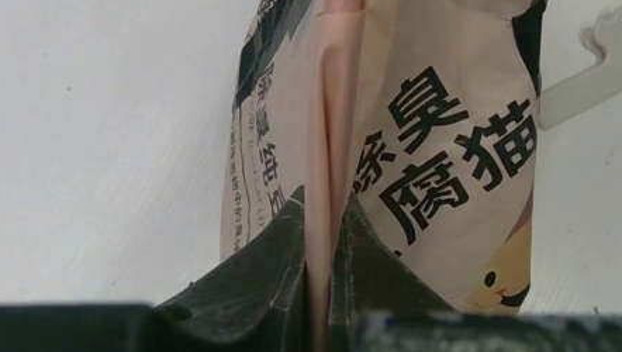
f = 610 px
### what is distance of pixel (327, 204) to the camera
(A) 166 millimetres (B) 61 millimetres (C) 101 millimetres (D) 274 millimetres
(C) 101 millimetres

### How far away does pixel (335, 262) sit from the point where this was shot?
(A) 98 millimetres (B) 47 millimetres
(A) 98 millimetres

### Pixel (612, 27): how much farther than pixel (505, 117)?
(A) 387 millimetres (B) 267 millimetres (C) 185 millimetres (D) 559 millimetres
(C) 185 millimetres

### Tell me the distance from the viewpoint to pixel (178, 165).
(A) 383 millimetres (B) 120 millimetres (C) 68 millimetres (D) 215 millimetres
(A) 383 millimetres

